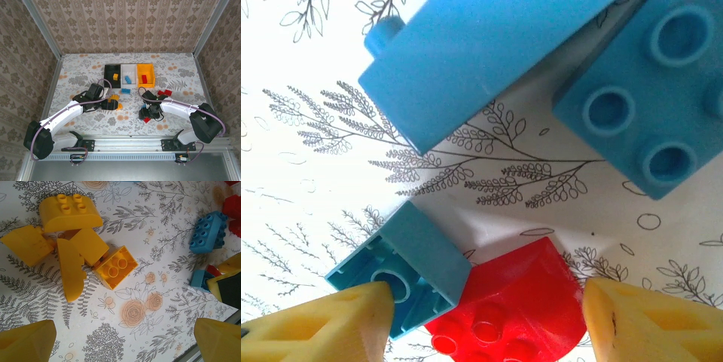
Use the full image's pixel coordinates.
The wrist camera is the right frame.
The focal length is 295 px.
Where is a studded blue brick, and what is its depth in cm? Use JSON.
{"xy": [652, 105], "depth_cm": 5.6}
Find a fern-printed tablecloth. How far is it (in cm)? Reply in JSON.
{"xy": [331, 166], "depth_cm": 10.3}
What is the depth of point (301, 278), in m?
0.13
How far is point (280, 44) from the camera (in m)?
0.09
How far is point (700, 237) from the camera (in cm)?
8.5
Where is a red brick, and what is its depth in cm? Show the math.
Pixel: (505, 313)
Opposite edges: (434, 348), (580, 286)
Size in pixels = √((580 − 434)² + (348 − 286)²) = 159 px
Actual size ≈ 5.3 cm
Distance = focal length × actual size ÷ size in pixels = 295 × 5.3 ÷ 159 = 9.8 cm
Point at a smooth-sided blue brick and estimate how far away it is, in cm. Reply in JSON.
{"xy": [467, 60], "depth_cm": 4.9}
